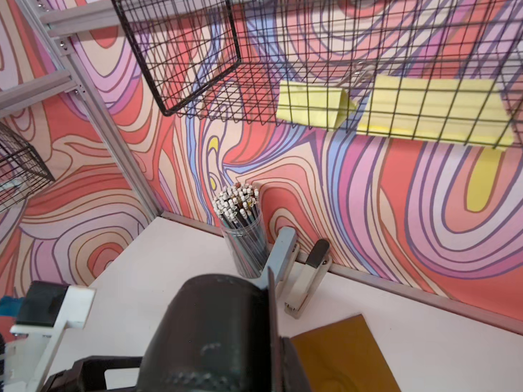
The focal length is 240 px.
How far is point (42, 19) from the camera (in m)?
0.449
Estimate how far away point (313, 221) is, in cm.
50.6
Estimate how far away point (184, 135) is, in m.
0.523
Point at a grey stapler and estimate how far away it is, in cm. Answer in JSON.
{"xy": [319, 261], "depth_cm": 47.3}
